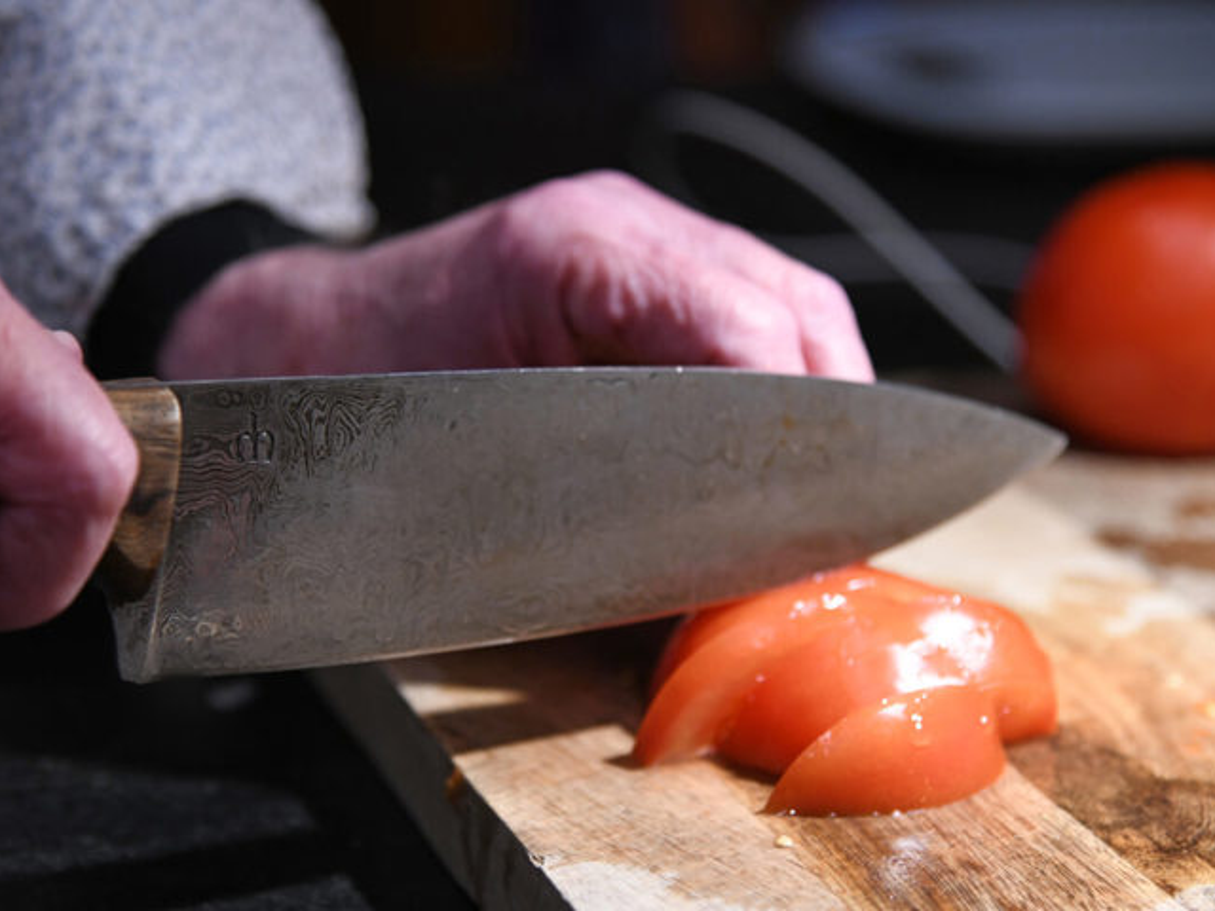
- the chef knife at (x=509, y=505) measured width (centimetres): 4.9
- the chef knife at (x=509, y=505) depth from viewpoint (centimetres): 44.2
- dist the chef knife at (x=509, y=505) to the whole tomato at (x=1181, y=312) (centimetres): 24.6
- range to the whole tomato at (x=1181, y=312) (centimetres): 61.1
